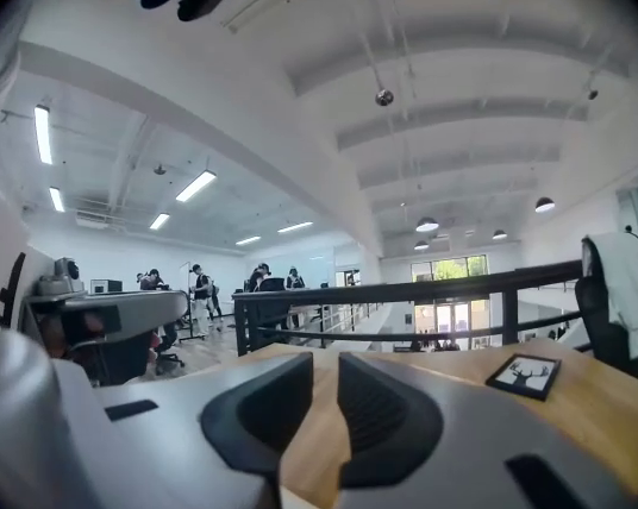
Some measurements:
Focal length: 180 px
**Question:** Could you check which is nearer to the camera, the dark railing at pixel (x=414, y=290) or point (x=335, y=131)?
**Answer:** the dark railing at pixel (x=414, y=290)

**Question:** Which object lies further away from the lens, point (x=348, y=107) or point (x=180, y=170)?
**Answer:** point (x=180, y=170)

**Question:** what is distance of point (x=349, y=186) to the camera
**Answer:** 12.3 feet

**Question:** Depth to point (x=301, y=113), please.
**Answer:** 7.4 feet

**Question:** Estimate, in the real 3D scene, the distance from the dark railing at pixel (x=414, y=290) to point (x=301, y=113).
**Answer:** 9.1 feet

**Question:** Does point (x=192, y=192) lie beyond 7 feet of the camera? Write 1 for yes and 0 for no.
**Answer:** 1

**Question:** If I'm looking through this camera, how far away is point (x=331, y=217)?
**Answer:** 9.7 feet

